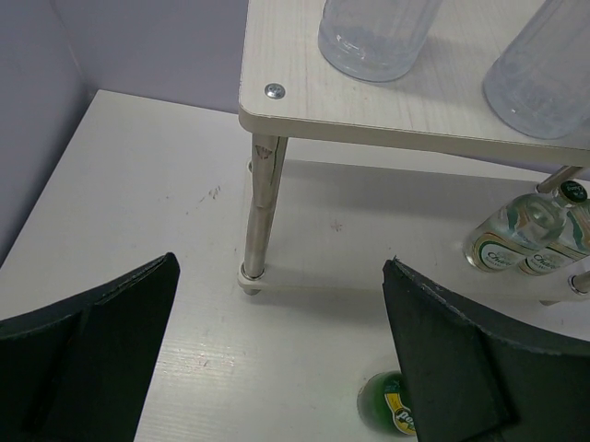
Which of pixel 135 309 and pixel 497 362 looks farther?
pixel 135 309

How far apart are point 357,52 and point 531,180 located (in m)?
0.63

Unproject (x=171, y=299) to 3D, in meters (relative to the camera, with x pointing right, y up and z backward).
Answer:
(-0.049, -0.030, -0.143)

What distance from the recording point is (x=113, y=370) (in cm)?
9.9

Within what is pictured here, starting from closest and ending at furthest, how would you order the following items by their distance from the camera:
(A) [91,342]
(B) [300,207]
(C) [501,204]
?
(A) [91,342]
(B) [300,207]
(C) [501,204]

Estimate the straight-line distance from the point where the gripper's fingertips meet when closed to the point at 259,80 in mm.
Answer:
120

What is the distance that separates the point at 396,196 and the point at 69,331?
506 mm

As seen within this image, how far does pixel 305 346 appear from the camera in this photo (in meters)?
0.48

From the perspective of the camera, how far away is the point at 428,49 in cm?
24.9

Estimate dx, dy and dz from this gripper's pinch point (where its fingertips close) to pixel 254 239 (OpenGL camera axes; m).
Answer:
(-0.033, 0.001, -0.213)

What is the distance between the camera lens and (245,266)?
43.1cm

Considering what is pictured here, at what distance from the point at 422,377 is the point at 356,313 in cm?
42.0

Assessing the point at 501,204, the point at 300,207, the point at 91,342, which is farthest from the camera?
the point at 501,204

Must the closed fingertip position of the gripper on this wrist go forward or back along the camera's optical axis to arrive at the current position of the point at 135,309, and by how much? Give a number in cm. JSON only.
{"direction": "back", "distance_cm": 3.8}

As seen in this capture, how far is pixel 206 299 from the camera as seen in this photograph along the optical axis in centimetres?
49.1

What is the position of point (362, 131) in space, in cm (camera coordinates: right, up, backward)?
(4.0, 5.3, -20.8)

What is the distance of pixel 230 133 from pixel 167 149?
0.364ft

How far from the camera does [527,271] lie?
489 mm

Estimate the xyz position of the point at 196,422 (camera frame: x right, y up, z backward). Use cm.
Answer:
(-11.4, -23.5, -42.2)

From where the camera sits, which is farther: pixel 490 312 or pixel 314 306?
pixel 314 306

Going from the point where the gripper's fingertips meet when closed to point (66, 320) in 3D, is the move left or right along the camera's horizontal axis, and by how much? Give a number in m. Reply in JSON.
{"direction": "left", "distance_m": 0.045}

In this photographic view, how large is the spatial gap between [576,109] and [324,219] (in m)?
0.32

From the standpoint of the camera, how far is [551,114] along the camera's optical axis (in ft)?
0.71

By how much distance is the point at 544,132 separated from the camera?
8.78 inches

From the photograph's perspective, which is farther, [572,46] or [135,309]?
[572,46]

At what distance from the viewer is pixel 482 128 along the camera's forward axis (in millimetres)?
218

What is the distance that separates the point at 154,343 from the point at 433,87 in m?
0.22
